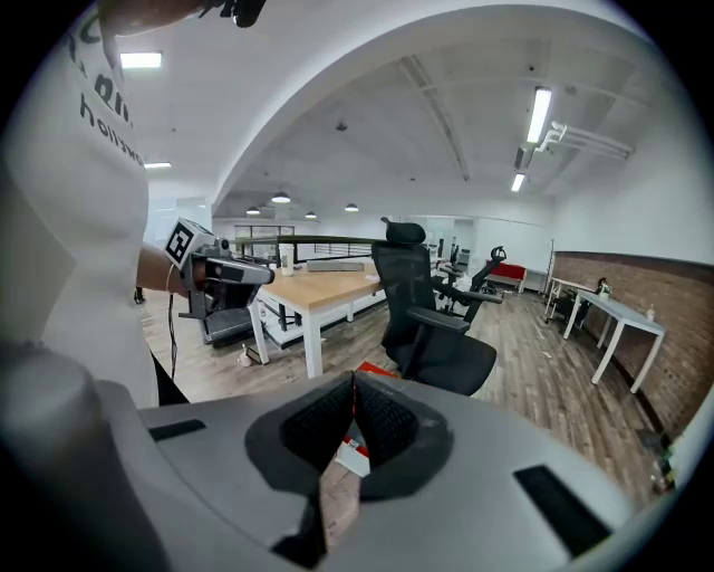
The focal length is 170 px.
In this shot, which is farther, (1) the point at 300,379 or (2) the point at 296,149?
(2) the point at 296,149

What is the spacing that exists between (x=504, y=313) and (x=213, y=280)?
12.182 feet

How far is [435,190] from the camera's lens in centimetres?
542.2

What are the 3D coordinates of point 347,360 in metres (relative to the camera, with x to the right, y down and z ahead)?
(-0.071, 0.642, 1.414)

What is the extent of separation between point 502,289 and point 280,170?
7.56 meters

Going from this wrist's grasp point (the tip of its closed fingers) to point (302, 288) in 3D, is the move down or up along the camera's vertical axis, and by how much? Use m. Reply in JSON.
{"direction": "up", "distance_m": 0.046}

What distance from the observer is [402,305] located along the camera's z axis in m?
0.93

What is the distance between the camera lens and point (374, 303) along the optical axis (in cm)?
257.7

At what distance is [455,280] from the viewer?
1.91 metres

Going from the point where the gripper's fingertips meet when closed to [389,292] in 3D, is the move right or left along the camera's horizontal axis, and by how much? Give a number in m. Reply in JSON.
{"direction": "right", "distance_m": 0.193}

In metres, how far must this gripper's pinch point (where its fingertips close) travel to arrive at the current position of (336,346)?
1.59

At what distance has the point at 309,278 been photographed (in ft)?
3.21

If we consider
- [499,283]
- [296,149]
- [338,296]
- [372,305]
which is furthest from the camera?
[499,283]

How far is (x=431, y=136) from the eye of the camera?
2.80 metres

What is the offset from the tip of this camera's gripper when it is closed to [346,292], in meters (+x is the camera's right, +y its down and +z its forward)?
(-0.034, -0.031, 0.639)

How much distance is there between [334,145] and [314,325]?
4.54 meters

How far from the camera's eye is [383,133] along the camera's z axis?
2912mm

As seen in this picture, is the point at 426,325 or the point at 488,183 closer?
the point at 426,325

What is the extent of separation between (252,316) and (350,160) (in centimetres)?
496.2

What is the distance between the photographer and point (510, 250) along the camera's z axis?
4107 millimetres

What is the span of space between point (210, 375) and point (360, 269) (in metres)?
1.50

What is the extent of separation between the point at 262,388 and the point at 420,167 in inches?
240.66

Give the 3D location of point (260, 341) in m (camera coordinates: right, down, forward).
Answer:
(-0.754, 0.428, 1.204)

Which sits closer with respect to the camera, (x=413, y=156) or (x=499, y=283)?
(x=413, y=156)

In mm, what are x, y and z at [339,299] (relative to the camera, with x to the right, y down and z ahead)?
(-69, 55, 730)

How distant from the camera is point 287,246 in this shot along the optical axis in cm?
95.1

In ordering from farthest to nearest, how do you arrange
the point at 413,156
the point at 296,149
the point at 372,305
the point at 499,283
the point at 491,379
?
1. the point at 499,283
2. the point at 413,156
3. the point at 296,149
4. the point at 372,305
5. the point at 491,379
